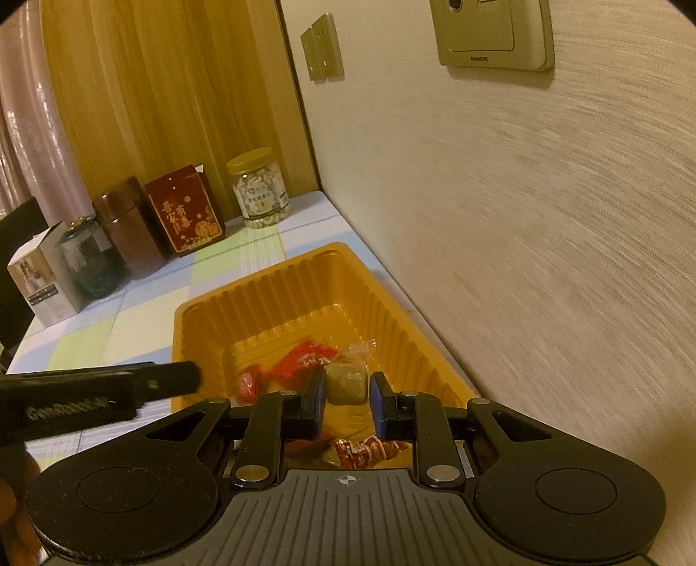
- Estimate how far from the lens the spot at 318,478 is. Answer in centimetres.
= 5.6
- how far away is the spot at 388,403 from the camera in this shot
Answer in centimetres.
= 9.9
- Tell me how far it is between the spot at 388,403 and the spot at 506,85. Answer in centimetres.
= 15.4
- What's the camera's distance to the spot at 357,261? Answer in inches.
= 13.5
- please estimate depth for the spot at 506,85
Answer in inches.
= 4.7
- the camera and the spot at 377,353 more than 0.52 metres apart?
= Nope.
